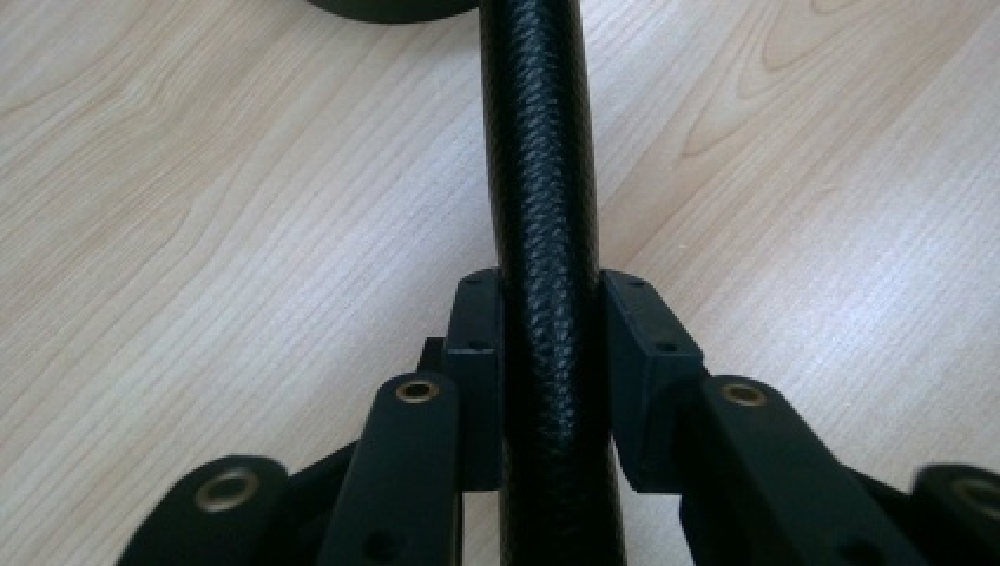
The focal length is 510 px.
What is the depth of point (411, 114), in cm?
19.7
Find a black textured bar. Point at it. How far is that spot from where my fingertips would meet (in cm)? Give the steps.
Where the fingertips would meet: at (544, 317), depth ≈ 11.4 cm
Black textured bar: at (560, 491), depth ≈ 8.7 cm
Ahead = object depth - fingertip depth = 8.7 - 11.4 = -2.7 cm
Right of the fingertips ≈ 0.1 cm
Down from the fingertips ≈ 2.8 cm
Straight-line distance = sqrt(ahead^2 + right^2 + down^2) = sqrt((-2.7)^2 + 0.1^2 + 2.8^2) = 3.9 cm
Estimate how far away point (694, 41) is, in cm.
19.3
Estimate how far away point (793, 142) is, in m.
0.182
